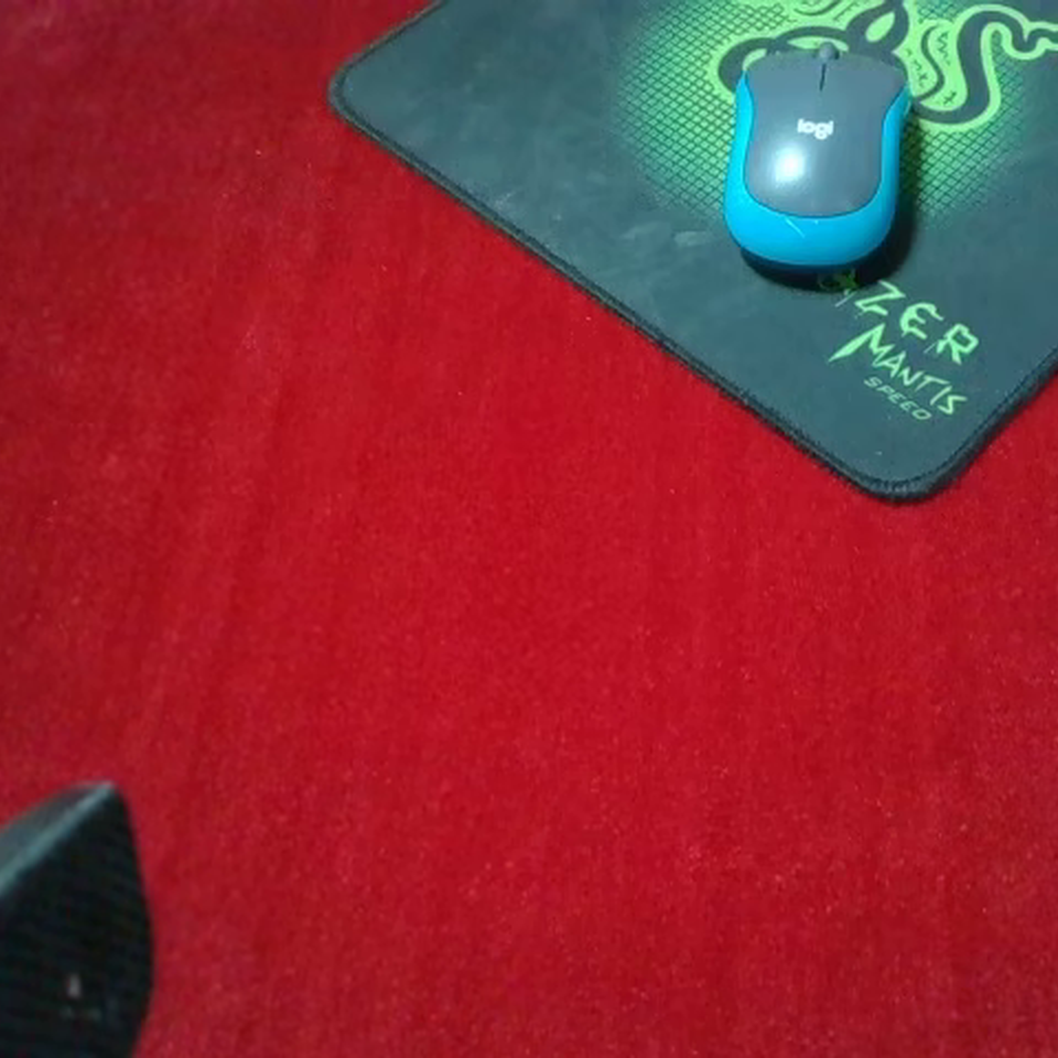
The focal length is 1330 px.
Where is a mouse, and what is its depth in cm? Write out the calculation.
Location: (818, 126)
Endpoints: (732, 146), (898, 167)
Span in pixels = √((898 - 732)² + (167 - 146)²) = 167 px
Physical span ≈ 5.3 cm
Distance from the camera = focal length × physical span / span in pixels = 1330 × 5.3 / 167 = 42.2 cm
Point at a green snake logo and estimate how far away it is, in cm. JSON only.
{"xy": [946, 56], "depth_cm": 48.5}
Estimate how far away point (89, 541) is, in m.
0.400
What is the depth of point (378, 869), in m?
0.348
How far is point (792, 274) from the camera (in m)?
0.439
